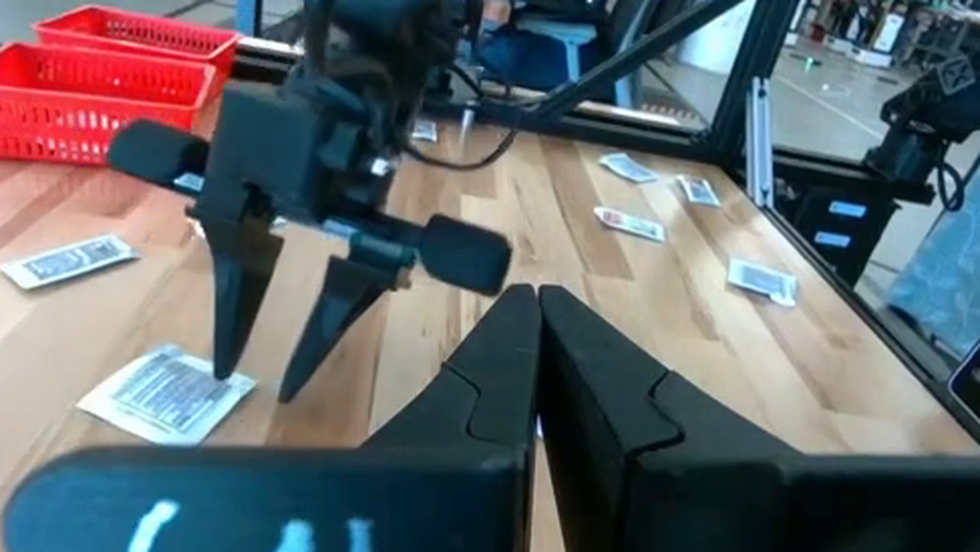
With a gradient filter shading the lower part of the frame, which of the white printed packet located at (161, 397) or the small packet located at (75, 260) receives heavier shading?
The white printed packet

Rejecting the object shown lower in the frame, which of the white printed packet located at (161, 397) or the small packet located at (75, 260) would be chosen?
The small packet

